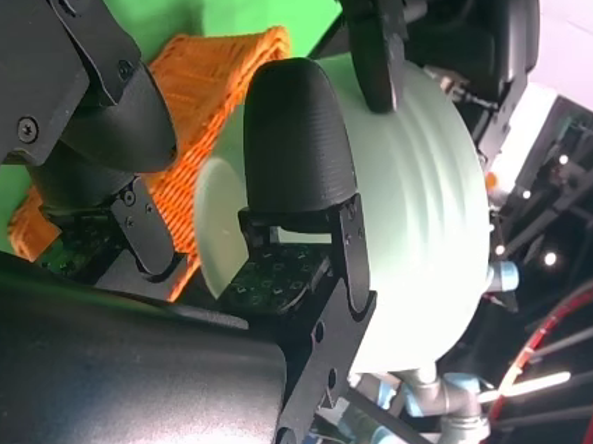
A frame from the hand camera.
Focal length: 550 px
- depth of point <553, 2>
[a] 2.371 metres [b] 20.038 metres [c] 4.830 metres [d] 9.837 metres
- [a]
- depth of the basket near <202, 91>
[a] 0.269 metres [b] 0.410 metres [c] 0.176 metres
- [b]
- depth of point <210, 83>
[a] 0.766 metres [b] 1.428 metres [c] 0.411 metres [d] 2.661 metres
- [c]
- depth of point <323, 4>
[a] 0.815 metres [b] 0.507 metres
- [a]
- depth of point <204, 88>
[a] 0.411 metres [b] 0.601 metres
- [a]
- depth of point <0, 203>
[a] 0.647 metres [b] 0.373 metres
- [b]
